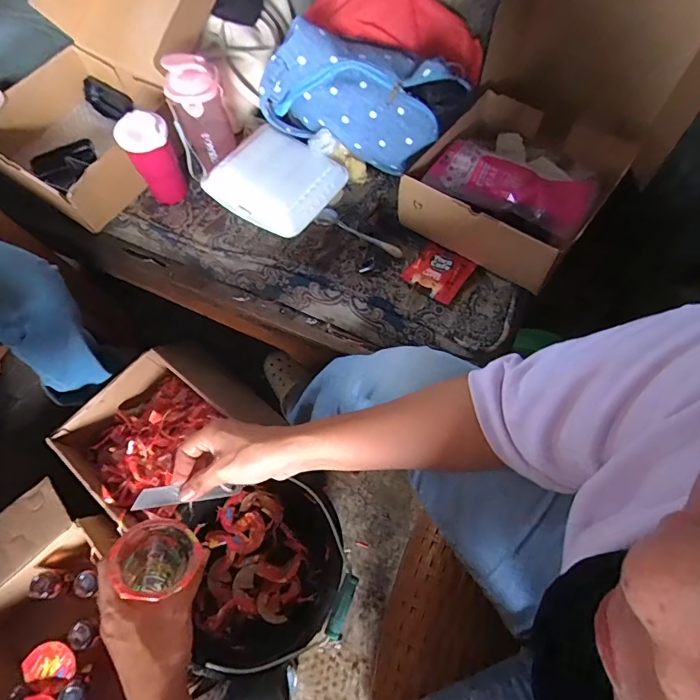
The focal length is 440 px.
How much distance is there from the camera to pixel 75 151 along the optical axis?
76.3cm

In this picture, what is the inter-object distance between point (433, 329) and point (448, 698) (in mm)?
425

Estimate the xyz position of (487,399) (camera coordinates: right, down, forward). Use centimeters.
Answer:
(12.4, 4.4, 39.4)

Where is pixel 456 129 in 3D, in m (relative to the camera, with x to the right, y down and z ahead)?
(0.174, -0.359, 0.715)

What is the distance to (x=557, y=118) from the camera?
88.4 centimetres

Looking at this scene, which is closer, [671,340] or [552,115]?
[671,340]

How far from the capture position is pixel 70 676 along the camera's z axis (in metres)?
0.678

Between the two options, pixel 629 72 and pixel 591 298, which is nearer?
pixel 629 72

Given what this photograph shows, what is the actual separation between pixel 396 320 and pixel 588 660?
467 mm

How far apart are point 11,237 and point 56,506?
1.573ft

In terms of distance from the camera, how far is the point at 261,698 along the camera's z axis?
58.9 centimetres

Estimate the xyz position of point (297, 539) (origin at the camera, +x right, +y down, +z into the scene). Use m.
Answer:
(-0.084, 0.304, 0.702)

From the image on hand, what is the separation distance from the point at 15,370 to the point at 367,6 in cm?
87.9

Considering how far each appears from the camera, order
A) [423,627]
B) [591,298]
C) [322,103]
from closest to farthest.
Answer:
[423,627]
[322,103]
[591,298]

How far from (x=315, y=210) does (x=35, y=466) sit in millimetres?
678

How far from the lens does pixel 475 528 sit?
46.7 cm

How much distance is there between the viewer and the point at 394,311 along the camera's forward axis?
65.1 cm

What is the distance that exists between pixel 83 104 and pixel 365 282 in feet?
2.155

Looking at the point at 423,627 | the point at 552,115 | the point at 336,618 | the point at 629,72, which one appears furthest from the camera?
the point at 552,115

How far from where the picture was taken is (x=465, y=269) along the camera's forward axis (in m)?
0.681

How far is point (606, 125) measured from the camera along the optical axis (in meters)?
0.913

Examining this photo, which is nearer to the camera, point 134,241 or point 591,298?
point 134,241

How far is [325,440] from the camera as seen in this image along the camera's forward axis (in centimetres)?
40.3
